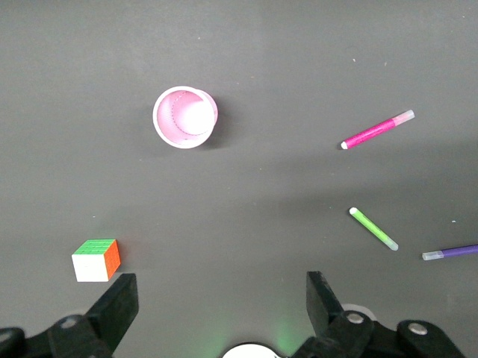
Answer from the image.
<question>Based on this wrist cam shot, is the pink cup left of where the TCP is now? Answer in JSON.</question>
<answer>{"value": true}</answer>
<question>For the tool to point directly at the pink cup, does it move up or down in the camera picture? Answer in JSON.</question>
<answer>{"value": "up"}</answer>
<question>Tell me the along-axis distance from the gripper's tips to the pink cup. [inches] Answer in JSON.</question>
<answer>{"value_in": 14.3}</answer>
